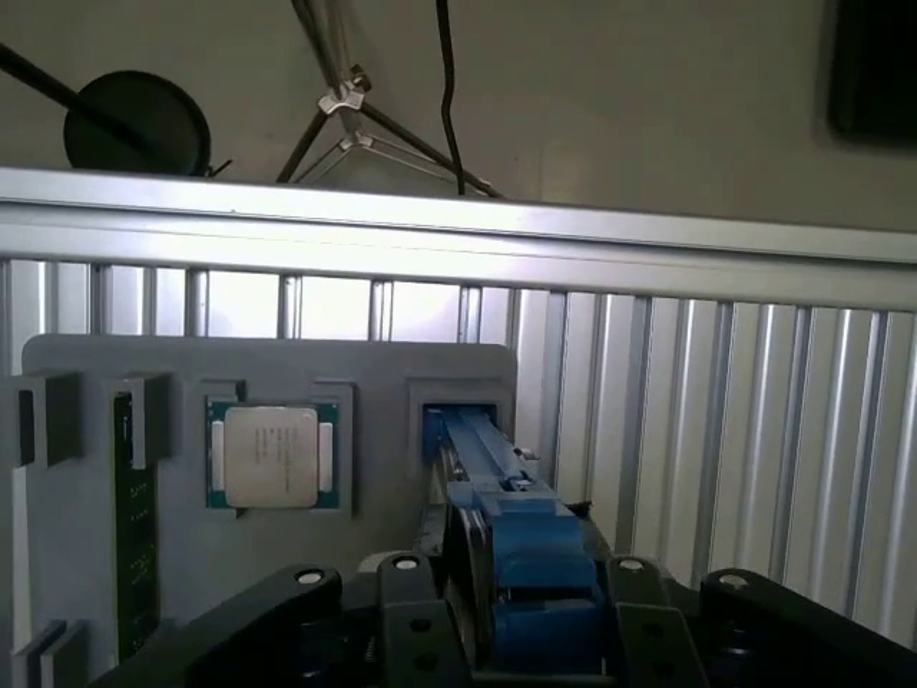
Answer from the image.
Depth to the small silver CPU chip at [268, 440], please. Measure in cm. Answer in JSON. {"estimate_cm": 23.3}
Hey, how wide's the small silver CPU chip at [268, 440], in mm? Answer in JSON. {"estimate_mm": 37}
